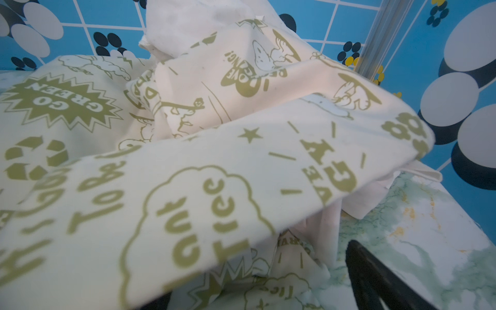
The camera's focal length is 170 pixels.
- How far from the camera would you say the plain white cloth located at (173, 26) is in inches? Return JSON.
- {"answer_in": 6}
